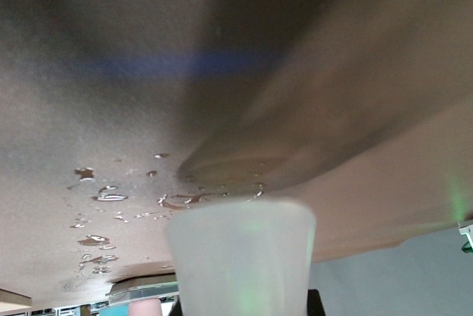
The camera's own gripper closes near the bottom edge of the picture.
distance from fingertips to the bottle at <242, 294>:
57mm
